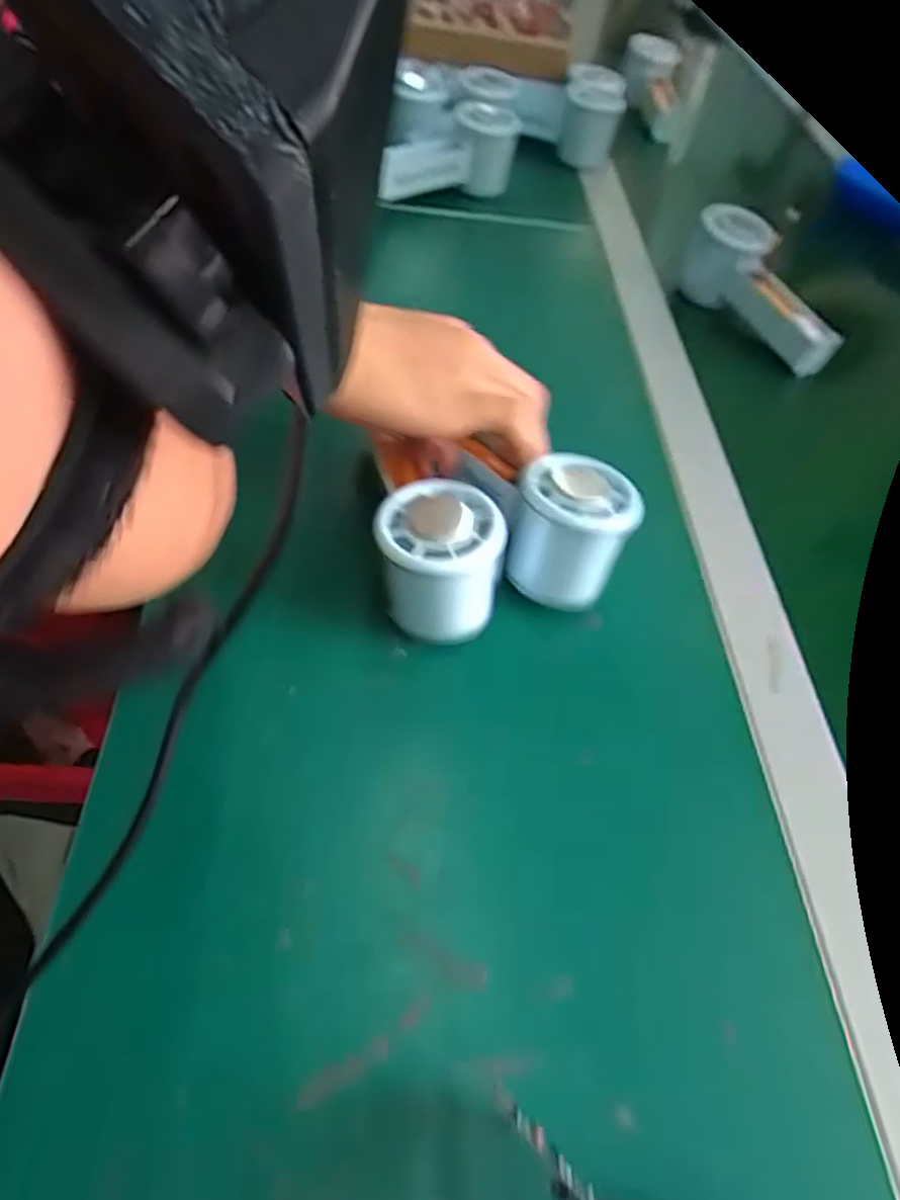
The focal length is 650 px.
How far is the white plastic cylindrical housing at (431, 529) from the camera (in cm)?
31.0
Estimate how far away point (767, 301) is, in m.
0.47
